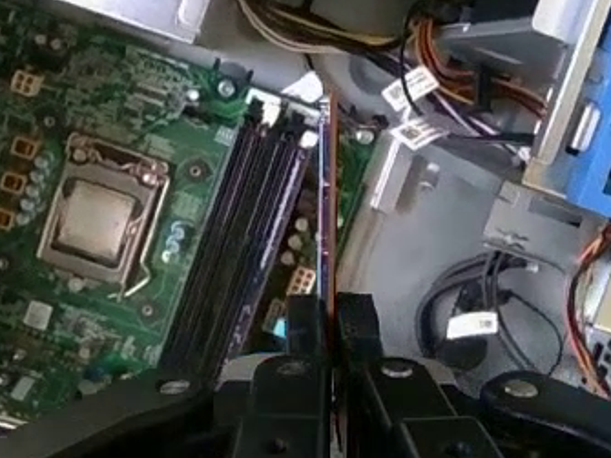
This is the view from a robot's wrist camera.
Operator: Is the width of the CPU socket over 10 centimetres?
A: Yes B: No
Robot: B
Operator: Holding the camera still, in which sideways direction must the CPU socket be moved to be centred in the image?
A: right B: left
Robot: A
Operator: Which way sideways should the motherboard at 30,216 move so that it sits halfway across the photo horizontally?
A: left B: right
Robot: B
